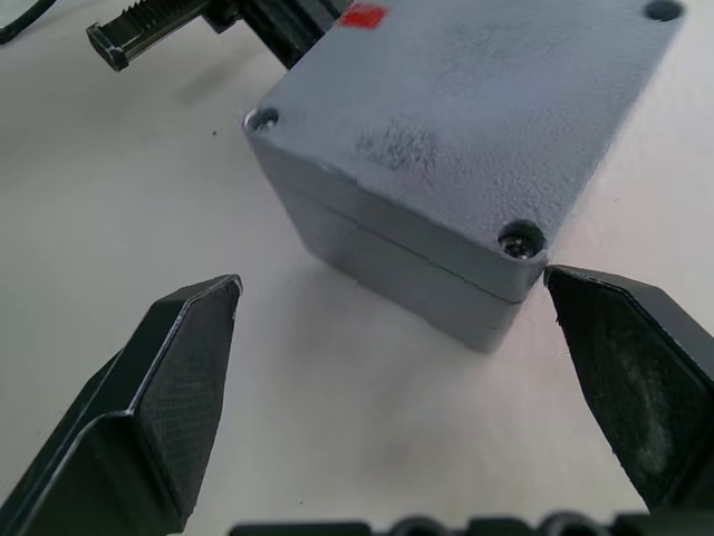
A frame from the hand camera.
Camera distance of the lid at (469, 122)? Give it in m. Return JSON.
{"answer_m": 0.093}
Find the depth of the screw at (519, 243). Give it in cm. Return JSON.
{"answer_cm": 8.1}
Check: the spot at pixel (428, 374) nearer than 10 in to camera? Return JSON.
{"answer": true}
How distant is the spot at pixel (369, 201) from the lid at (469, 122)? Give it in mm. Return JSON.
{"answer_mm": 27}
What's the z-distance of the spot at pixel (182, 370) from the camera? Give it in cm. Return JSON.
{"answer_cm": 7.0}
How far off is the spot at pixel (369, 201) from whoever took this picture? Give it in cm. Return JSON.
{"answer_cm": 9.2}
